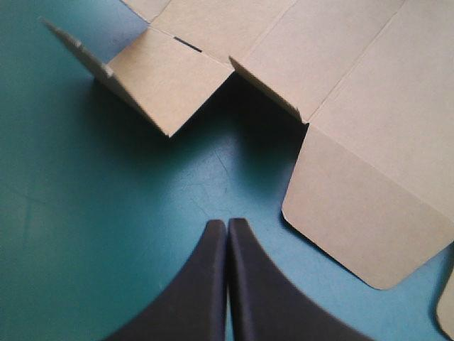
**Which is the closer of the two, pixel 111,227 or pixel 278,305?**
pixel 278,305

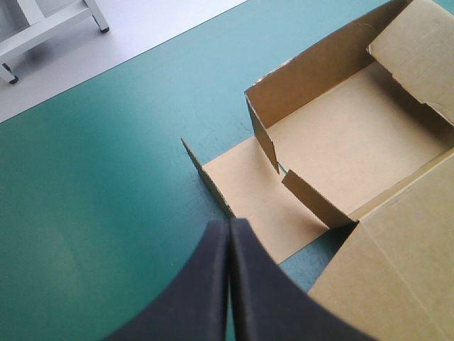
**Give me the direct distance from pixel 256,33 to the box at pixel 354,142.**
11.8 inches

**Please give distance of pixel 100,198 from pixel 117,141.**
4.3 inches

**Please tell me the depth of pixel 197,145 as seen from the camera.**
22.7 inches

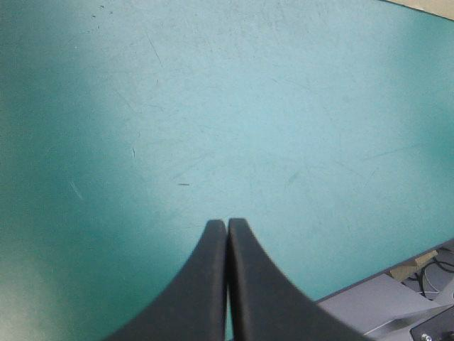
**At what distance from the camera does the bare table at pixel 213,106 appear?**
13.0 inches

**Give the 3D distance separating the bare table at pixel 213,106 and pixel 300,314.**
10.9 inches

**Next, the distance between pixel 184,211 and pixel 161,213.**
0.8 inches

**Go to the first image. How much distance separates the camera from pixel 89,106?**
17.4 inches

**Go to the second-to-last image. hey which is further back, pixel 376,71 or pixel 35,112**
pixel 35,112

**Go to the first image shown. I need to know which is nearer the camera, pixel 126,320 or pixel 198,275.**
pixel 198,275

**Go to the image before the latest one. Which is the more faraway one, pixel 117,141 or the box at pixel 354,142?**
pixel 117,141

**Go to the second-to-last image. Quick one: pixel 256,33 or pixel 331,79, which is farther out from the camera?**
pixel 256,33

